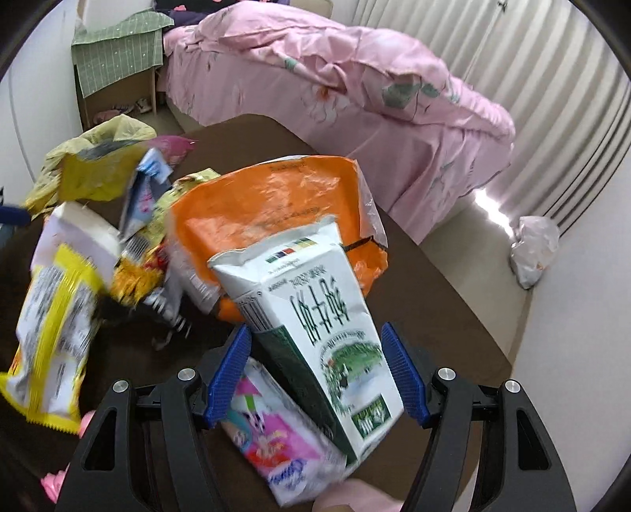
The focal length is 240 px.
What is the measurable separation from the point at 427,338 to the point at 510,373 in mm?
181

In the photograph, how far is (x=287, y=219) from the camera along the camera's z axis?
0.16 metres

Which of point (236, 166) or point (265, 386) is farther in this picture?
point (236, 166)

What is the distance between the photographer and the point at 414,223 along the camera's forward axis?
39.5 cm

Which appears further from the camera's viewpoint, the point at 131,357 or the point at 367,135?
the point at 367,135

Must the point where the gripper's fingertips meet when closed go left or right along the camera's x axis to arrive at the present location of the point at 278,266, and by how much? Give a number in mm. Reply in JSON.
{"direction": "left", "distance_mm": 19}

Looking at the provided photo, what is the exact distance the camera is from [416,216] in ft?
1.25

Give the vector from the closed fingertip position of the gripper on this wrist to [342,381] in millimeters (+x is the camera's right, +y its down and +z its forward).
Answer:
(13, 28, -6)

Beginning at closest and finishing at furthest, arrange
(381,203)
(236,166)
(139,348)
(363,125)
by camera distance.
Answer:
1. (139,348)
2. (236,166)
3. (363,125)
4. (381,203)

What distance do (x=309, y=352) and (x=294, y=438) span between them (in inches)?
2.16

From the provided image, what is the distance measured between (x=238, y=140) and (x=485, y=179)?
95.6 centimetres

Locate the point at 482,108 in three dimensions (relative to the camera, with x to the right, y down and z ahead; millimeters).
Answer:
(376, -355, 369)

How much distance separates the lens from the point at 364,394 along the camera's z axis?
13.1 centimetres

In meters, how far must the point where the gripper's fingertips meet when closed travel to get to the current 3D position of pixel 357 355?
0.03

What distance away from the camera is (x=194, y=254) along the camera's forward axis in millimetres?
130

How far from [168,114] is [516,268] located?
2.49 meters

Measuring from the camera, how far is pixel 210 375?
0.07 meters

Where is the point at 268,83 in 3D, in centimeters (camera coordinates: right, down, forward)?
(-9.9, -37.9, 39.8)

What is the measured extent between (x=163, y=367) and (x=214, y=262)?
0.10m

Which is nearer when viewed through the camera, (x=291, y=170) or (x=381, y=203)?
(x=291, y=170)

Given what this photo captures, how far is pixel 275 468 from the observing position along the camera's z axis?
0.345 feet

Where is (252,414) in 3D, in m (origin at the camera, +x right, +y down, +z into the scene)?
(-0.035, 0.082, 0.113)

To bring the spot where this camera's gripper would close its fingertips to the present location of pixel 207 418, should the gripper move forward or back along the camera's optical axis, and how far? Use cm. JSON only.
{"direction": "back", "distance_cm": 7.1}

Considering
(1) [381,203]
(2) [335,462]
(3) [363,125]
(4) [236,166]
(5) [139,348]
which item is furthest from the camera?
(1) [381,203]

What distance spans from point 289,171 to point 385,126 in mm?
199

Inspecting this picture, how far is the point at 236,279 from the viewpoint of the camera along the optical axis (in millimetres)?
108

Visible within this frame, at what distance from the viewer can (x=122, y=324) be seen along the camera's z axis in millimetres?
137
